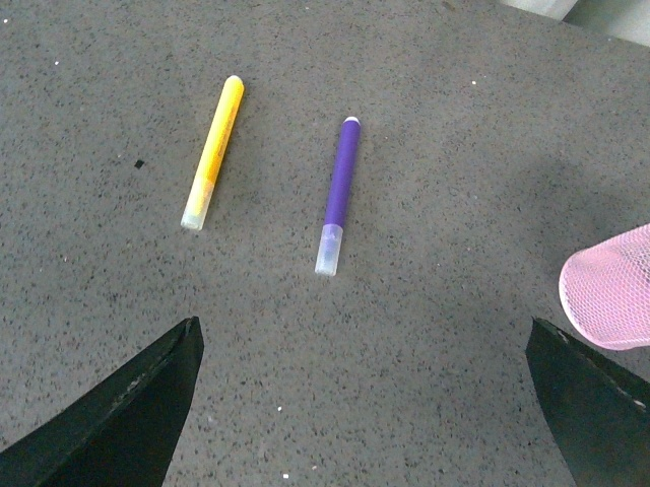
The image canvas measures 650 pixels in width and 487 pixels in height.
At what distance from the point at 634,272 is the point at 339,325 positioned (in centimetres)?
18.6

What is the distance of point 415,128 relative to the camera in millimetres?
348

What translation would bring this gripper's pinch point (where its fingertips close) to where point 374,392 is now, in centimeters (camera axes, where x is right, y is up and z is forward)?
(2.4, -7.3, 16.6)

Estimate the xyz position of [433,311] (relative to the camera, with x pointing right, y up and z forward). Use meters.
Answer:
(0.078, -0.045, 0.293)

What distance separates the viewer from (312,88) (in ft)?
1.145

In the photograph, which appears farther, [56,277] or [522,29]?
[522,29]

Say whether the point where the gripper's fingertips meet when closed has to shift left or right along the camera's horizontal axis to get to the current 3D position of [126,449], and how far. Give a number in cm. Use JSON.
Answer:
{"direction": "left", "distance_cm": 4.3}

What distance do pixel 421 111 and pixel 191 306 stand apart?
25.1 cm

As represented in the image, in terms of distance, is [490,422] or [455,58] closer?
[490,422]

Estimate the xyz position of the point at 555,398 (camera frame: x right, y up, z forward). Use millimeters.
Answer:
(52, -34, 91)

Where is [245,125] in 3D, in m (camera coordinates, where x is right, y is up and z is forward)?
(-0.064, 0.101, 0.328)

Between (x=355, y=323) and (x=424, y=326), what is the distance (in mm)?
49

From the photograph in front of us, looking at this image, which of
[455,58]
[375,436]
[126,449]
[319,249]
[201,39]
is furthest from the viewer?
[455,58]

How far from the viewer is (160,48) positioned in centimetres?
34.6

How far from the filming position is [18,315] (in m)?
0.259

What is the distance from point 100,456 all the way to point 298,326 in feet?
0.713

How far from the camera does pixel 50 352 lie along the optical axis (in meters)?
0.253

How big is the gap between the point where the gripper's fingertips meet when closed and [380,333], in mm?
187

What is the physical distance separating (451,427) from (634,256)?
157 millimetres

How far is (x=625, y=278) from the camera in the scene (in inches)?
9.87

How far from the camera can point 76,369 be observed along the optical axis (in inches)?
9.90

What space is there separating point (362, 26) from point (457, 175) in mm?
173

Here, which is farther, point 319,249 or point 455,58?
point 455,58

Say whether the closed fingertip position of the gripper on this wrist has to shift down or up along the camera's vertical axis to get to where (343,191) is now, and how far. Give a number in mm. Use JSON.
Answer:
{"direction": "up", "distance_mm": 66}

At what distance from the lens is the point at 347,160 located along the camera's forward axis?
1.037 ft

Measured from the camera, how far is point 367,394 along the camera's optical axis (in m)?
0.267

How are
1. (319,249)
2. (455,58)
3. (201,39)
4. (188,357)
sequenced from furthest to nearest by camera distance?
(455,58) → (201,39) → (319,249) → (188,357)
